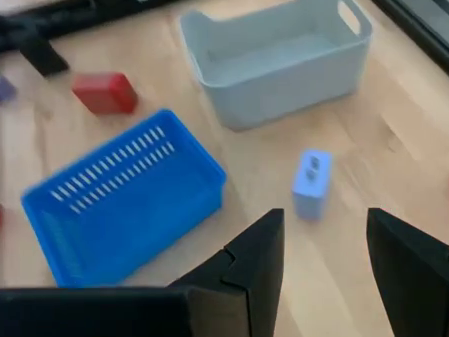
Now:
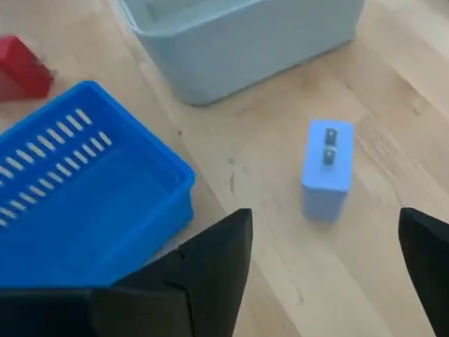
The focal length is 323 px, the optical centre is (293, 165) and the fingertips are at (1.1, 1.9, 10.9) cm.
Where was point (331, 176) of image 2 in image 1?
[313, 187]
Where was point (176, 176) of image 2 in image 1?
[215, 177]
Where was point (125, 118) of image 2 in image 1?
[188, 136]
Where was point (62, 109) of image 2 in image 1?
[148, 125]
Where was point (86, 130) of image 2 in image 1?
[160, 140]
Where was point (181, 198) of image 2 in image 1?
[215, 192]
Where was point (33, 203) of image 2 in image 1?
[116, 187]
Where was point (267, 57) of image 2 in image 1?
[287, 102]
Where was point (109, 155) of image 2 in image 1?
[171, 158]
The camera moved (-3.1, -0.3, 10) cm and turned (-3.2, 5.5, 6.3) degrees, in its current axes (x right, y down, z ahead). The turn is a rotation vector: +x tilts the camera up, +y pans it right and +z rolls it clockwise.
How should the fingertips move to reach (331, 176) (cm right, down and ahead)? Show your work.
Same point in image 1: (313, 187)
Lens distortion: small
Corrected for the turn = (313, 187) rotated by (3.2, -5.5, -6.3) degrees = (283, 168)
Disparity in x = 283 − 331 = -48 px
Pixels from centre = 283 − 293 = -10 px
Depth = (focal length × move right − pixels from centre × move ahead) ÷ disparity = (323 × (-3.1) − (-10) × 10) ÷ (-48) = (-1001.3 − (-100)) ÷ (-48) = -901.3 ÷ (-48) = 18.8 cm
Right of the camera = (x − centre x) × depth ÷ focal length = (331 − 293) × 18.8 ÷ 323 = 2.2 cm
Down from the camera = (y − centre y) × depth ÷ focal length = (176 − 165) × 18.8 ÷ 323 = 0.6 cm
From the fingertips = (right, down, depth) − fingertips = (2.2, 0.6, 18.8) − (1.1, 1.9, 10.9) = (1.1, -1.3, 7.9) cm
Between the fingers? no
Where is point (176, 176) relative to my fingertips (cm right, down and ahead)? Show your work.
Same point in image 1: (215, 177)
Lens distortion: small
Corrected for the turn = (215, 177) rotated by (3.2, -5.5, -6.3) degrees = (182, 170)
Disparity in x = 182 − 176 = 6 px, too small to triangulate
Estimated depth ≈ 19.5 cm
Right of the camera = (x − centre x) × depth ÷ focal length = (176 − 293) × 19.5 ÷ 323 = -7.1 cm
Down from the camera = (y − centre y) × depth ÷ focal length = (176 − 165) × 19.5 ÷ 323 = 0.7 cm
From the fingertips = (right, down, depth) − fingertips = (-7.1, 0.7, 19.5) − (1.1, 1.9, 10.9) = (-8.2, -1.2, 8.6) cm
Between the fingers? no
